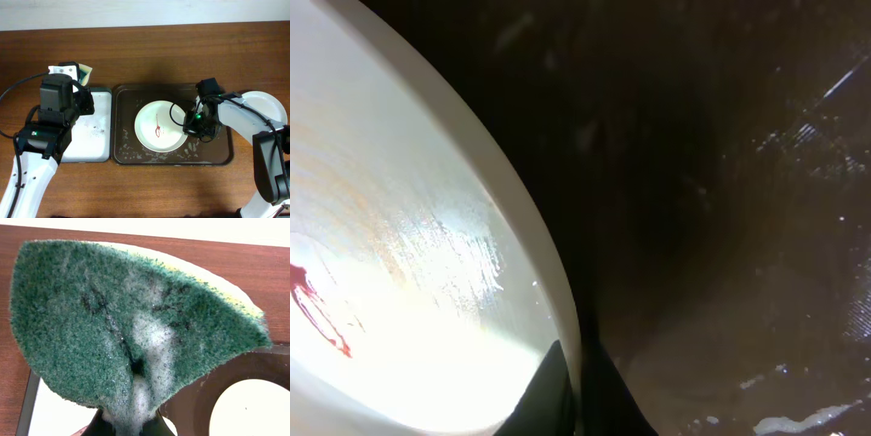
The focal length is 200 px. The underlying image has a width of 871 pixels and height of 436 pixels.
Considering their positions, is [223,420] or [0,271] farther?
[0,271]

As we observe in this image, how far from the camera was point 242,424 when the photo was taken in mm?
328

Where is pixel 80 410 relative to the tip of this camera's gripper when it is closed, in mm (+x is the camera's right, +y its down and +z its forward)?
(-89, 91, 193)

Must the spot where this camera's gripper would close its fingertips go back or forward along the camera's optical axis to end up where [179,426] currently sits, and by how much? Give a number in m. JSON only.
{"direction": "forward", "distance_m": 0.217}

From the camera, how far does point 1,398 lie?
0.946ft

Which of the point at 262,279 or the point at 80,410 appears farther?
the point at 262,279

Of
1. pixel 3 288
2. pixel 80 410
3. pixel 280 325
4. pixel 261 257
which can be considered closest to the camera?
pixel 80 410

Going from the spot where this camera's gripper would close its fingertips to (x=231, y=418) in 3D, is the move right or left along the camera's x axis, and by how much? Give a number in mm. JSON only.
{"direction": "right", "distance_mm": 149}

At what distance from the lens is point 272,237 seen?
0.530m

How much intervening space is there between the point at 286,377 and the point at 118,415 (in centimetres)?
41.9

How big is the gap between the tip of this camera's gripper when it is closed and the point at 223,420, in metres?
0.291

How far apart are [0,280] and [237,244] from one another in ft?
1.875

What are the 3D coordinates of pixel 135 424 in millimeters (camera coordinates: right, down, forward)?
(-3, 30, 61)

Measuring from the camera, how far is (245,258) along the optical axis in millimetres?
512

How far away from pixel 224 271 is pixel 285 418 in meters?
0.318

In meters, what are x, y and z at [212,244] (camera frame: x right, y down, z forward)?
(0.171, -0.210, 0.515)

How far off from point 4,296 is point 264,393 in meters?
0.514

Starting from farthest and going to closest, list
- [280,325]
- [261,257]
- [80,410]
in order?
[261,257] > [280,325] > [80,410]

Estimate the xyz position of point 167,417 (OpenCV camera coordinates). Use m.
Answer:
(0.035, 0.143, 0.315)

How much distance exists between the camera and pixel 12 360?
315 mm

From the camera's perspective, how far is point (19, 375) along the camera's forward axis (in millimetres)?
307

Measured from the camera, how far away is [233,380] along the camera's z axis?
1.182 feet

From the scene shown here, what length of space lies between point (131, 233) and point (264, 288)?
1.135ft

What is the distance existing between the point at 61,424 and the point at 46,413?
0.090 ft

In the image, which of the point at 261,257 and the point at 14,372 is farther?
the point at 261,257

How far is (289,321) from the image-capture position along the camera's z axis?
0.443m
